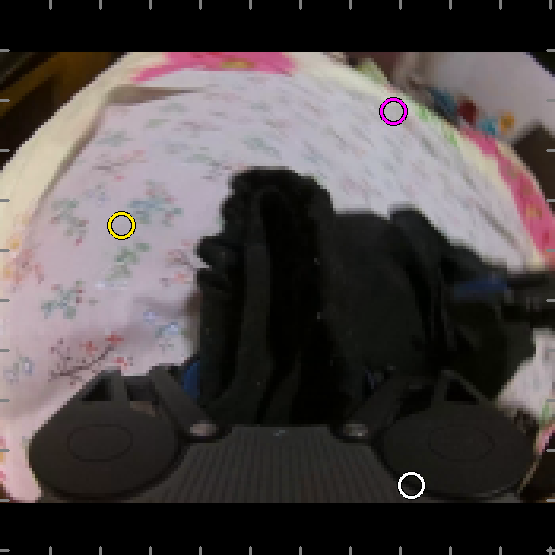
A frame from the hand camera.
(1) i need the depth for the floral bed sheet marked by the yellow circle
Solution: ~17.4 cm
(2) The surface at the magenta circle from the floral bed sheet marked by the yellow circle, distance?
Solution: ~64.6 cm
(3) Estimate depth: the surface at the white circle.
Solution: ~3.6 cm
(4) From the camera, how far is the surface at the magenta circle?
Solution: ~48.2 cm
